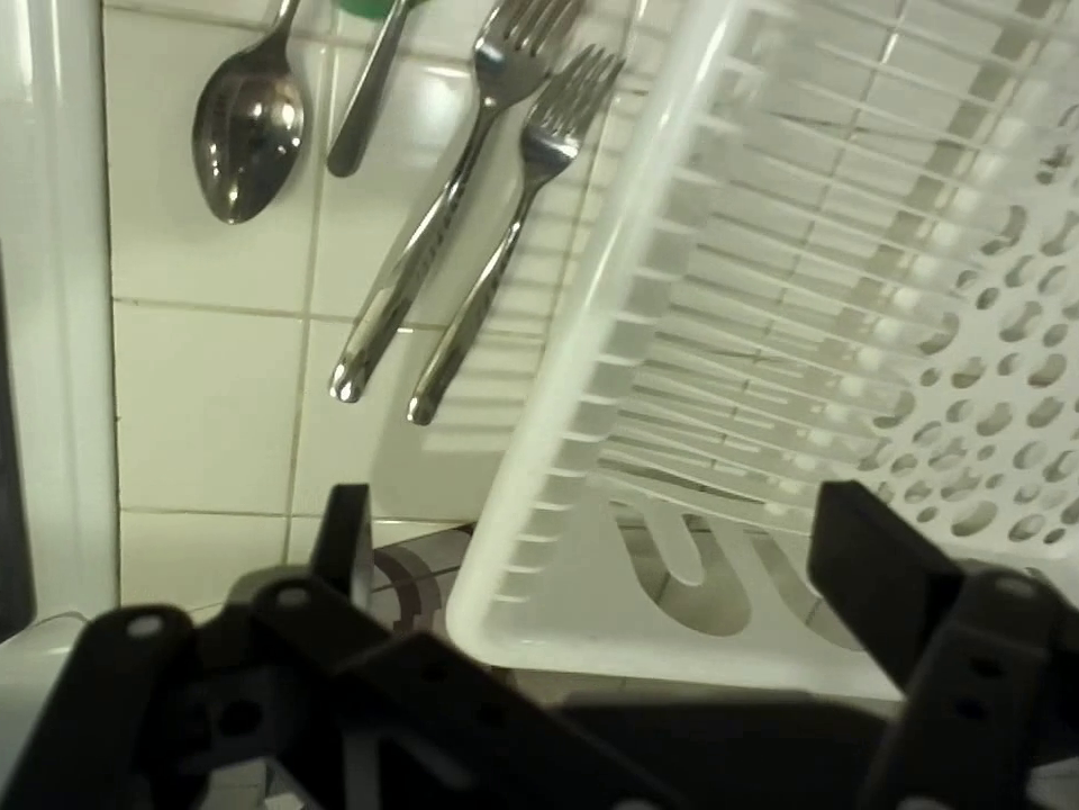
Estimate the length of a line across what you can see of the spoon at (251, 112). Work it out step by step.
Physical size ≈ 3.8 cm
Edges: (195, 116), (303, 109)
Apparent size = √((303 − 195)² + (116 − 109)²) = 108 px
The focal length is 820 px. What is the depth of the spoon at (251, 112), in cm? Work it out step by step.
Depth = focal length × physical size / apparent size = 820 × 3.8 / 108 = 28.9 cm
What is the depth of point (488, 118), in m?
0.322
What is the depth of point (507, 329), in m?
0.382
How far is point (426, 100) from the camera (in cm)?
32.0
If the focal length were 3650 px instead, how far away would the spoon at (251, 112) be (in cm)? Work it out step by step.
Depth = focal length × physical size / apparent size = 3650 × 3.8 / 108 = 128.4 cm
